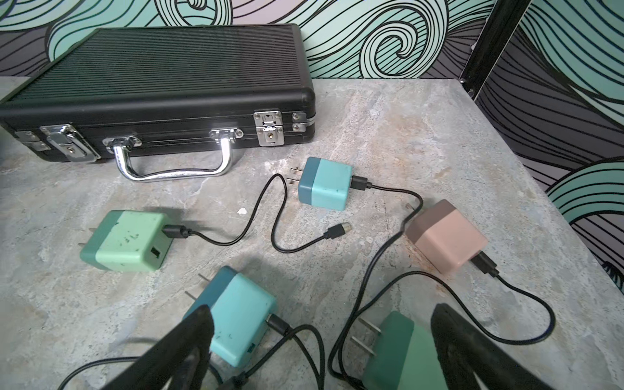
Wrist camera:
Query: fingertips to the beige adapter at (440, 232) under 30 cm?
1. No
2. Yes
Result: 2.
